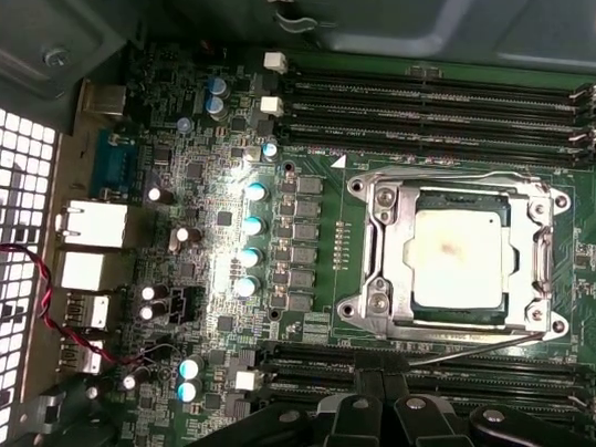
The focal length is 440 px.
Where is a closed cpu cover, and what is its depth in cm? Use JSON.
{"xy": [543, 249], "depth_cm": 19.3}
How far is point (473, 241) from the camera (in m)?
0.190
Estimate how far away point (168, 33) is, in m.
0.201
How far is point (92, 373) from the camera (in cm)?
18.0
